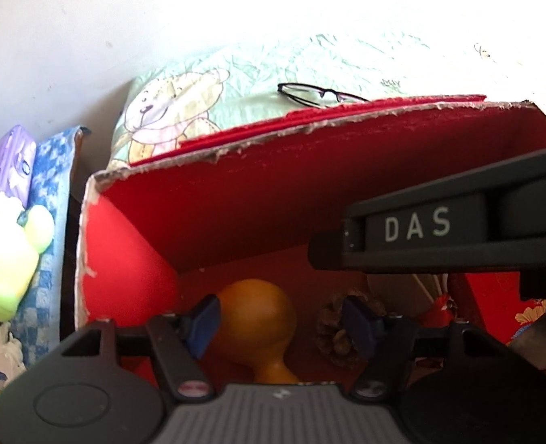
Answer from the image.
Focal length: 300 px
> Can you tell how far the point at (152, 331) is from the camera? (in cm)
8.4 centimetres
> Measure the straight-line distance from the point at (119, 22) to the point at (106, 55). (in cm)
6.1 centimetres
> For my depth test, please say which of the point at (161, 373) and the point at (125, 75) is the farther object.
the point at (125, 75)
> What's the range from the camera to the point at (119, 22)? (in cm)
32.8 centimetres
